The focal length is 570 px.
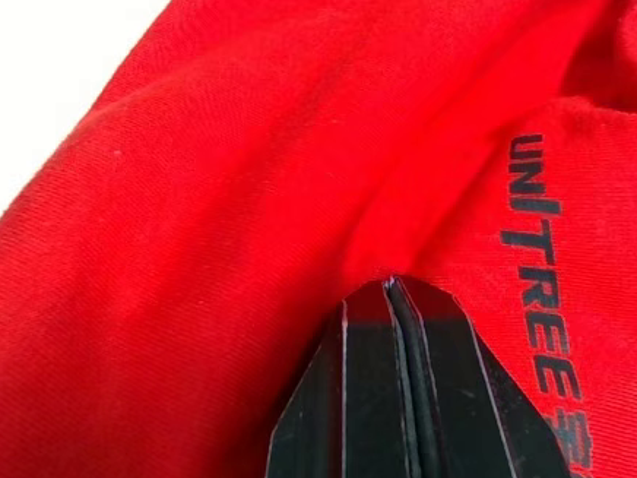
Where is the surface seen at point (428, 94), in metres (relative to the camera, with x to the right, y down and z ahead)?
(0.018, -0.024, 0.092)

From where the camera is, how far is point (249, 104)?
8.5cm

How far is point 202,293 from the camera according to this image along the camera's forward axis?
0.254 ft

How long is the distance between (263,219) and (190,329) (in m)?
0.018

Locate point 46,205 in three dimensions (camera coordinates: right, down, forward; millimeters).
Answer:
(-34, -4, 74)

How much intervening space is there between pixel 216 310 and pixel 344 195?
0.026m

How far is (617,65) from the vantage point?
10.2 centimetres

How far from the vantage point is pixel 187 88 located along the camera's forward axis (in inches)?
3.28

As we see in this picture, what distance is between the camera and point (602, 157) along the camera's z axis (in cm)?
9.4

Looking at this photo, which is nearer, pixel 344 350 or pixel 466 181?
pixel 344 350

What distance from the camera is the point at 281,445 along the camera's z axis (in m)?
0.064

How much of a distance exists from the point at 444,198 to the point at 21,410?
69 mm

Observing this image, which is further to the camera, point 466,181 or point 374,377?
point 466,181

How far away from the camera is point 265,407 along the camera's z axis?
7.8 centimetres

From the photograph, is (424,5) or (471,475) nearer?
(471,475)

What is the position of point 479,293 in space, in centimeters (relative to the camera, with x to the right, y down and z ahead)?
(2.6, 0.9, 9.0)

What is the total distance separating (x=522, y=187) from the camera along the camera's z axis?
9.6 cm

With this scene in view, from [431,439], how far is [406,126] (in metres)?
0.050

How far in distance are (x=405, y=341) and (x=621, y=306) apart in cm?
4.1

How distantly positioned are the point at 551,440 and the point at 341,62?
2.45 inches

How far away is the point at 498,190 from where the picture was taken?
9.7 cm
